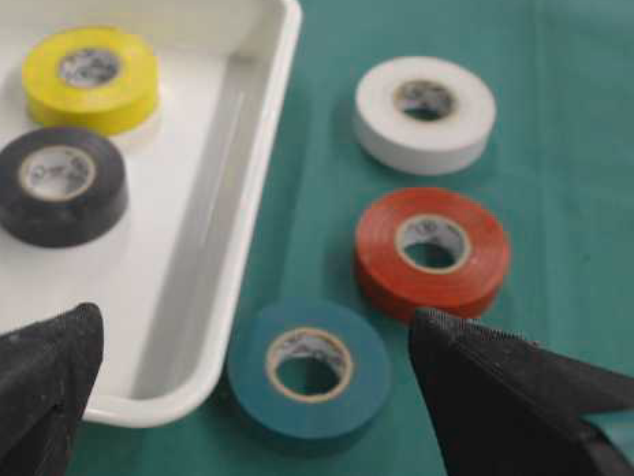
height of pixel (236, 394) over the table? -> roughly 19 millimeters
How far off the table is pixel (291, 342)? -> roughly 15 millimeters
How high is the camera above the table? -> roughly 334 millimeters
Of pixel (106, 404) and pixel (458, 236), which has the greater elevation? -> pixel (106, 404)
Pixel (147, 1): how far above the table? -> roughly 26 millimeters
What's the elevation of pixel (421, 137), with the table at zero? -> roughly 18 millimeters
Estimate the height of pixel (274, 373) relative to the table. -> roughly 17 millimeters
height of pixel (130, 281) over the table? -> roughly 0 millimeters
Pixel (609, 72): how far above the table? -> roughly 0 millimeters
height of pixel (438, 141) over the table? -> roughly 18 millimeters
